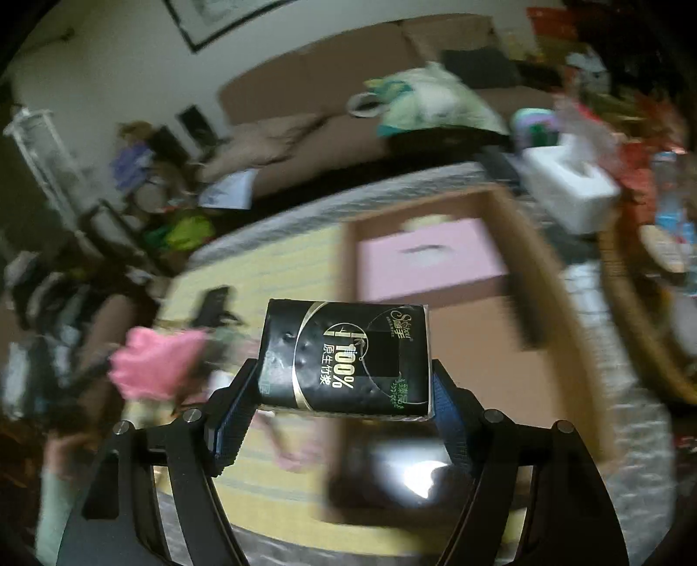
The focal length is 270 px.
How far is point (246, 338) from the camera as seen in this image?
39.1cm

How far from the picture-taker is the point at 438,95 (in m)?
0.691

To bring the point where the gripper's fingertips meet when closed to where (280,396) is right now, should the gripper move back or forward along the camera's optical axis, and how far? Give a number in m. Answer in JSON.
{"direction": "back", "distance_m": 0.036}

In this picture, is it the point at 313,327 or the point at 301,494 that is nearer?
the point at 313,327

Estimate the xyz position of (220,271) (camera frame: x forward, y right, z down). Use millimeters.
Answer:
(576, -281, -46)

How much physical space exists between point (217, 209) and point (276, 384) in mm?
1154

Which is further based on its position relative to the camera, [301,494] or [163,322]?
[163,322]

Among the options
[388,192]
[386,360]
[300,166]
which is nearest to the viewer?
[386,360]

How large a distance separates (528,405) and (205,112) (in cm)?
200.9

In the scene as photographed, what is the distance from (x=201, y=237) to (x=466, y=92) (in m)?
1.225

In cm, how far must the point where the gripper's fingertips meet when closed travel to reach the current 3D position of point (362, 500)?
19.0

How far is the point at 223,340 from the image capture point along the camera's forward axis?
39.9 cm

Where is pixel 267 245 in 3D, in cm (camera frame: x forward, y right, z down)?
(55.8, -15.9, -9.7)

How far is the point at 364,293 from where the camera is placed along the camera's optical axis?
1.064ft

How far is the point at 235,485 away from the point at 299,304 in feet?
1.041

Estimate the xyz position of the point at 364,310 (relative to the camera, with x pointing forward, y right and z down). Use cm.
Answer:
(10.8, 0.9, 0.8)

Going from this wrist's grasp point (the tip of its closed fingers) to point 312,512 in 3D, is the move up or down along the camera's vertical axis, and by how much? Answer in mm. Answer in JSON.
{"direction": "down", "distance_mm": 204}

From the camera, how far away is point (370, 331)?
0.104m

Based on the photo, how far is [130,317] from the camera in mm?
798

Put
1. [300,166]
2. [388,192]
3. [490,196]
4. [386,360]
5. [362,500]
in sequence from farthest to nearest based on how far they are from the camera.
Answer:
[300,166] → [388,192] → [490,196] → [362,500] → [386,360]

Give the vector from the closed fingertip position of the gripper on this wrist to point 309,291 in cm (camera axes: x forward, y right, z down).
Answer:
(29.4, -5.1, -3.5)

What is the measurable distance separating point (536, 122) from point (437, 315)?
0.357 metres

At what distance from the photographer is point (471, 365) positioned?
0.856 ft

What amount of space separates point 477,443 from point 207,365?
392 millimetres

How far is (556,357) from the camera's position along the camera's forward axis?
209 mm

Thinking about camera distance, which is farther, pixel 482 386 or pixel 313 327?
pixel 482 386

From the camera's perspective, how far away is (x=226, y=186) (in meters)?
1.056
